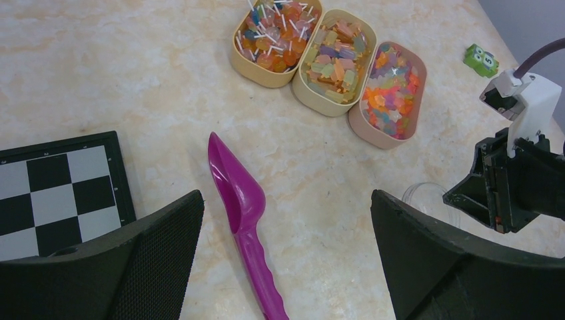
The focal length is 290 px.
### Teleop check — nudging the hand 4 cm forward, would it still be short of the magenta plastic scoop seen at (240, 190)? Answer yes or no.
Yes.

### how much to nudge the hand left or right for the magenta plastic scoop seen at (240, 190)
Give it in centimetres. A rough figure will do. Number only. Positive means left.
5

